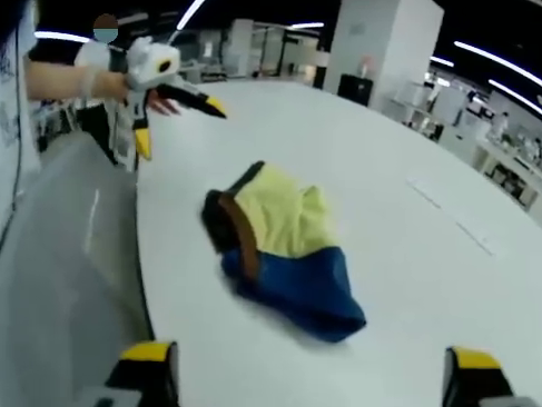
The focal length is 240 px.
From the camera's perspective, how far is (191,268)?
0.272m

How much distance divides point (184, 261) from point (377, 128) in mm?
928

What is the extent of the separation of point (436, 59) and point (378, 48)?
417.9cm

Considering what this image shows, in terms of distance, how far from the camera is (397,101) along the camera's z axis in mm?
2330

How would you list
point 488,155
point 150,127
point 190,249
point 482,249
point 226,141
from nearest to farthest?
point 190,249 < point 482,249 < point 226,141 < point 150,127 < point 488,155

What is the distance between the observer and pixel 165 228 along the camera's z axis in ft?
1.071

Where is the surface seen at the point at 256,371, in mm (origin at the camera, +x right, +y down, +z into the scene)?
(-19, 154, 177)

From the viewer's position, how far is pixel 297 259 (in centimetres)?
24.4

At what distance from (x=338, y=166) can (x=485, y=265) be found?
0.394 meters

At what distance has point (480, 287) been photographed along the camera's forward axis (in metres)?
0.254

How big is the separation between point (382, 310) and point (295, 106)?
980 millimetres

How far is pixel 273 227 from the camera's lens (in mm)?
272

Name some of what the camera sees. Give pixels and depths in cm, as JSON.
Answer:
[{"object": "table", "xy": [451, 287], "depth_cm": 25.7}]

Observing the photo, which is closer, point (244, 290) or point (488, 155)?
point (244, 290)

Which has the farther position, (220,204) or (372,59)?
(372,59)

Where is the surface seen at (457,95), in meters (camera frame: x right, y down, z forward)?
(1.800, -1.225, 1.634)

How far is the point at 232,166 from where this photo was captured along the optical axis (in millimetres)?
486

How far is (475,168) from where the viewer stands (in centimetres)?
189.2
